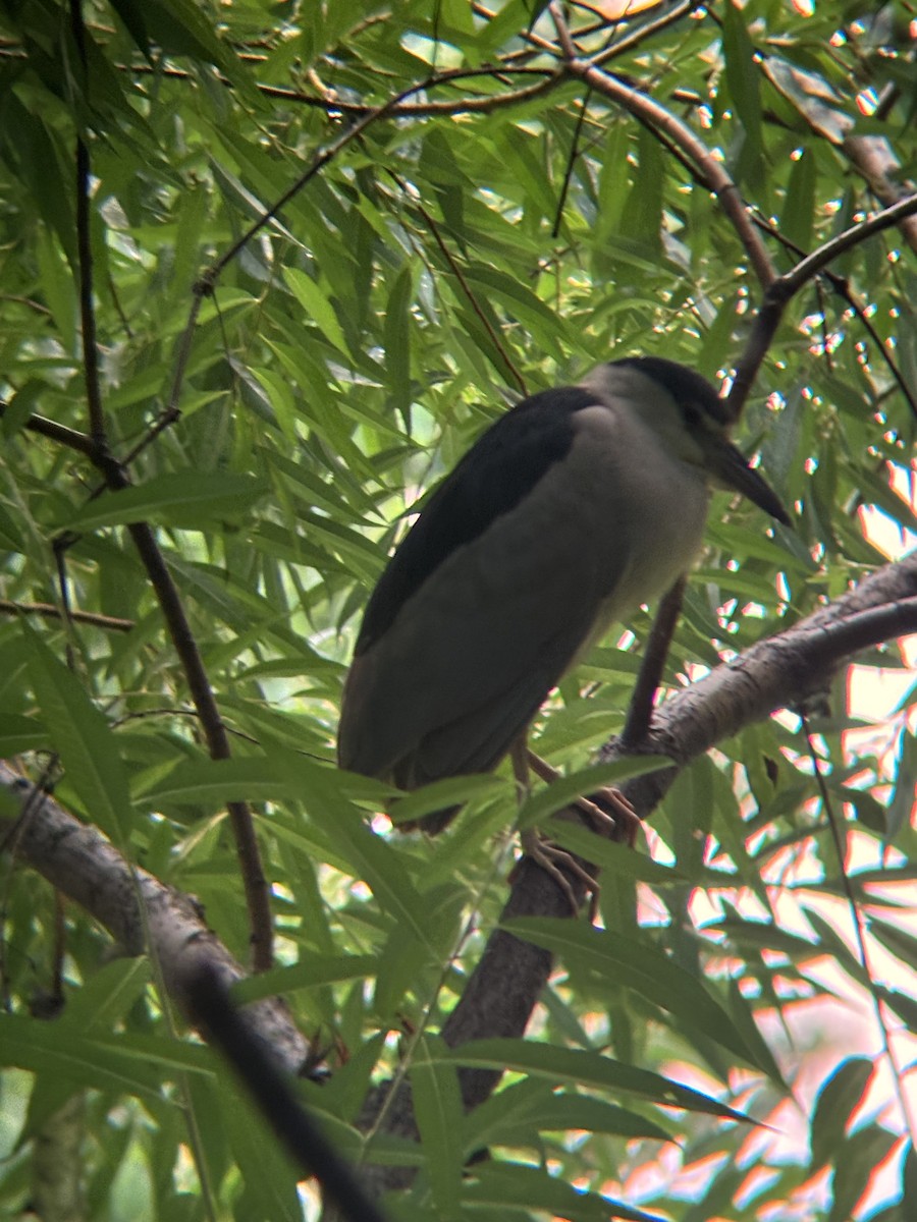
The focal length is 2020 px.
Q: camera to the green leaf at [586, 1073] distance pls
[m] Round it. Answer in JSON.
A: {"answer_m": 1.0}
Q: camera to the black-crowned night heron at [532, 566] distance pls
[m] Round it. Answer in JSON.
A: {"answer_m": 1.4}
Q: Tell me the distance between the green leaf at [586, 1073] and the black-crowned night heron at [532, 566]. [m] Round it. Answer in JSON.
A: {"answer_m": 0.5}
